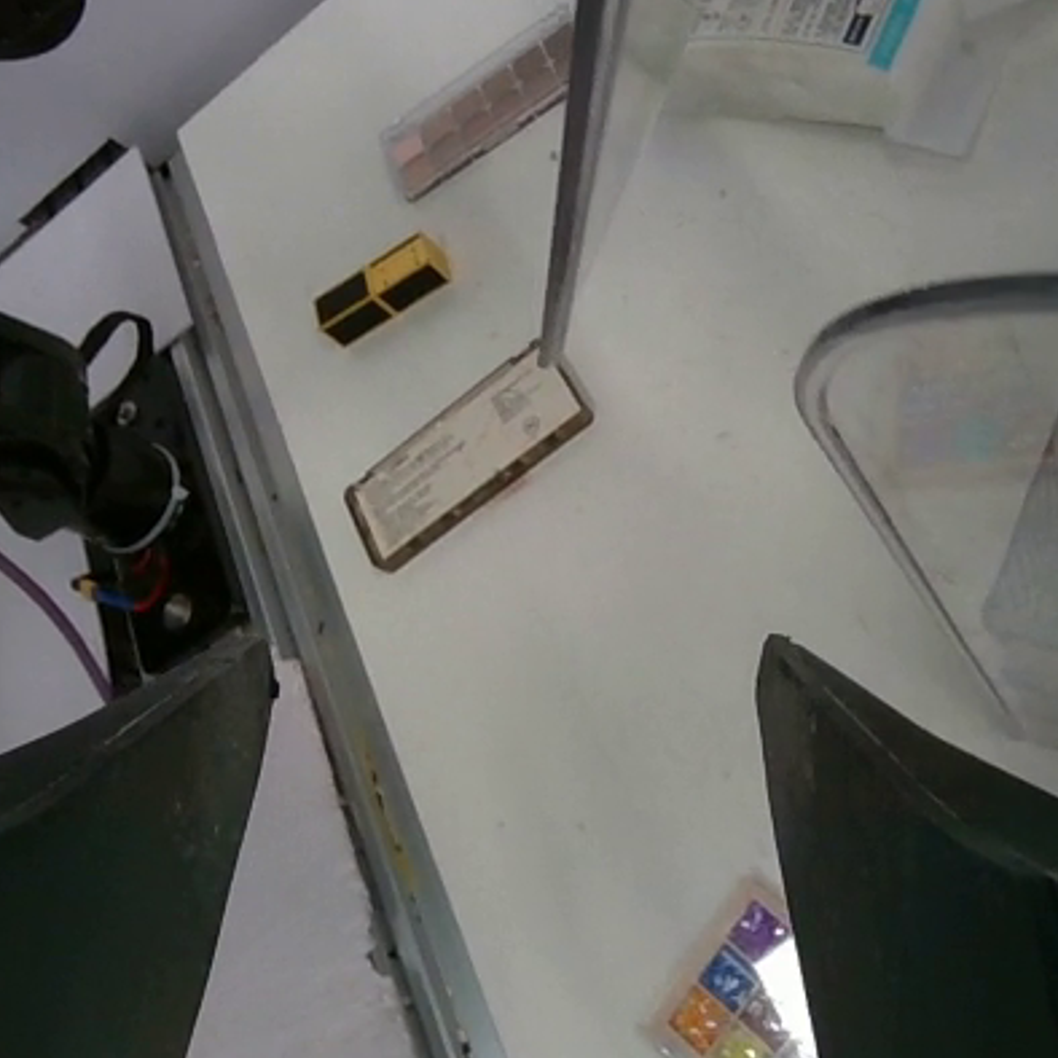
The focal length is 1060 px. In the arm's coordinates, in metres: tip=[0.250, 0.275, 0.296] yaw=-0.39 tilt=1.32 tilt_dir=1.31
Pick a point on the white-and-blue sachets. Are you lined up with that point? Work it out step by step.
White-and-blue sachets: at (828, 4)
Spot straight below the gripper: (883, 861)
Gap right in the picture: about 0.025 m, after correcting for the viewing angle (in raw pixels, the point is left of the landing spot)
Gap up in the picture: about 0.358 m
Picture right, in the arm's axes = (cos(yaw), sin(yaw)) = (cos(-0.39), sin(-0.39)) = (0.925, -0.380)
Picture up, in the arm's axes = (-sin(yaw), cos(yaw)) = (0.380, 0.925)
Move = gap right * picture right + gap up * picture up = 0.025 * (0.925, -0.380) + 0.358 * (0.380, 0.925) = (0.159, 0.322) m
Goal = tip + move = (0.250, 0.275) + (0.159, 0.322) = (0.409, 0.597) m
Distance to move = sqrt(0.159^2 + 0.322^2) = 0.359 m
Lined up (within 0.02 m)? 0.359 >= 0.02, so no
